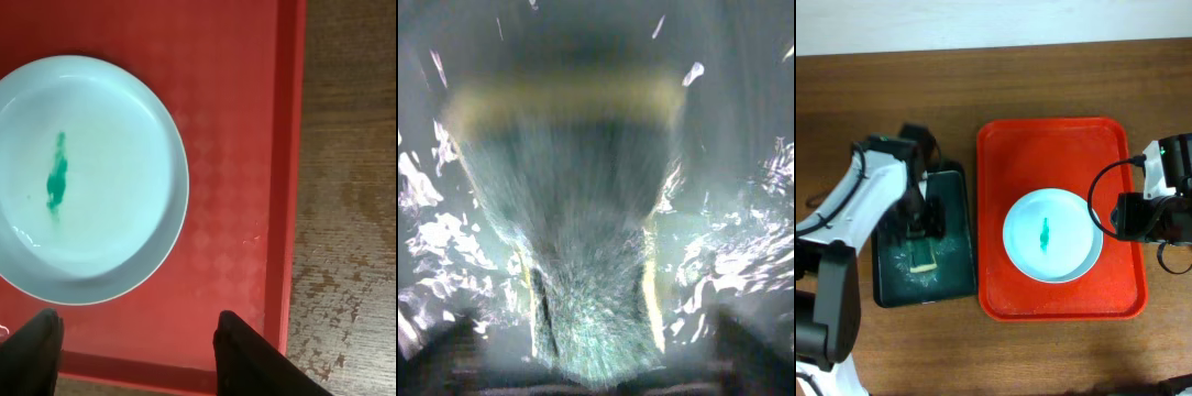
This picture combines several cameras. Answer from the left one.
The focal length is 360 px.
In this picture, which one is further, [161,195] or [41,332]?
[161,195]

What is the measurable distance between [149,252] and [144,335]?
7.0 centimetres

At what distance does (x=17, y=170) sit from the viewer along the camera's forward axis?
0.275 meters

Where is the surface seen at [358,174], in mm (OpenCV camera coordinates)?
(108, -16, 267)

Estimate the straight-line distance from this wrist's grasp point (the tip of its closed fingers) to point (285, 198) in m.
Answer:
0.188

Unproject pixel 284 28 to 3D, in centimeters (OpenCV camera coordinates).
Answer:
(5.8, -11.6, 25.7)

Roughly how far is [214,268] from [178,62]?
15.7 cm

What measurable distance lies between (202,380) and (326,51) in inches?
10.06

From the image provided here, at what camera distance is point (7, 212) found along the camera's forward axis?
27.9cm

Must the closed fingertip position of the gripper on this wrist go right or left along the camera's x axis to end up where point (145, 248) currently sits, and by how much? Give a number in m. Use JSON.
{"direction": "left", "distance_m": 0.024}

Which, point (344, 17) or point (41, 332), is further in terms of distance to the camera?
point (344, 17)

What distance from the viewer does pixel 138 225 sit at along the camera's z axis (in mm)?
274

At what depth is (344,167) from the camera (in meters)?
0.267

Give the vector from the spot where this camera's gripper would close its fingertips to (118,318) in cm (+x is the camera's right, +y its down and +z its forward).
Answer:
(-4.8, 6.4, 19.1)

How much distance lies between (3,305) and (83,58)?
0.220m

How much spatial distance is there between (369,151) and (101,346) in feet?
0.820

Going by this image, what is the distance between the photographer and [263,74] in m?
0.262

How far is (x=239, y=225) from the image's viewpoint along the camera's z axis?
272 millimetres

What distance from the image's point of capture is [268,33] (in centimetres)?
26.0

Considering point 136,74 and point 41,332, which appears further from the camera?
point 136,74

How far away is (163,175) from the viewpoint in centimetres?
26.9

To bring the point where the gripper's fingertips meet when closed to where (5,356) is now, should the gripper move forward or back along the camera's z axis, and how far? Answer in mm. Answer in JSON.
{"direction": "back", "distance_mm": 32}

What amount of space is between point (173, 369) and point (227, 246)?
0.353 ft

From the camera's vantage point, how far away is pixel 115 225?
27.5 centimetres

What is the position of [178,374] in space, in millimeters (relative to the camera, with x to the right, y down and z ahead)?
(-16, 139, 281)
